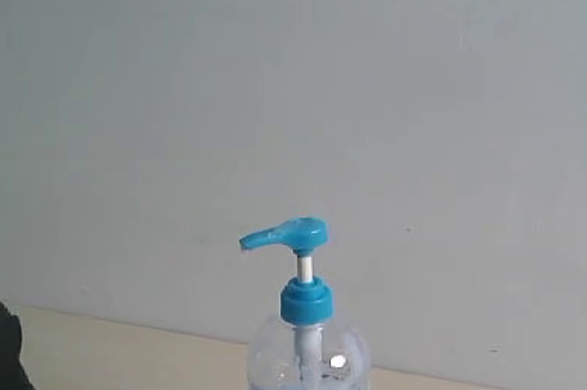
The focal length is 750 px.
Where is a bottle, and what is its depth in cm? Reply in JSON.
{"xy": [307, 360], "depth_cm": 50.9}
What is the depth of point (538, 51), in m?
0.627
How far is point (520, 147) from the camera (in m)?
0.668
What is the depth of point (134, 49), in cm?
76.1
